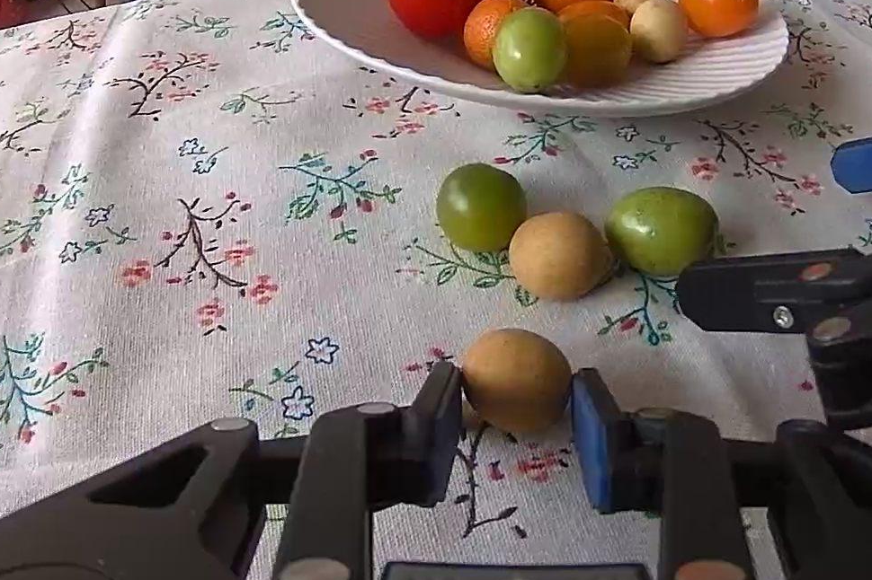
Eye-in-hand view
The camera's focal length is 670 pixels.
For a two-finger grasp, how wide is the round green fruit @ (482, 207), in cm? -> 2.7 centimetres.
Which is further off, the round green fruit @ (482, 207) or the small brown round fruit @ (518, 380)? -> The round green fruit.
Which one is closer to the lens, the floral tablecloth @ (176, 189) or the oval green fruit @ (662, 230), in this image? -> The oval green fruit.
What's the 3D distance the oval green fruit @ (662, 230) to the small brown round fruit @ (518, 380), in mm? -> 69 millimetres.
